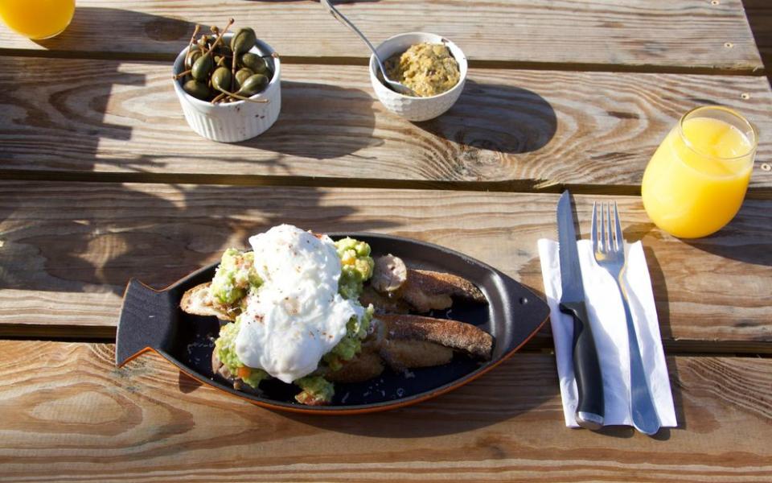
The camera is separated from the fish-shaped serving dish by 73.2 cm.
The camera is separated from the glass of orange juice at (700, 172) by 80.0 cm.
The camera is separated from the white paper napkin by 78.2 cm.
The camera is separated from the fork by 81.2 cm.
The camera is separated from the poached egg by 70.8 cm.
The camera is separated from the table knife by 77.2 cm.
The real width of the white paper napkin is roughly 9.0 cm.
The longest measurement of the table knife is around 19.2 cm.
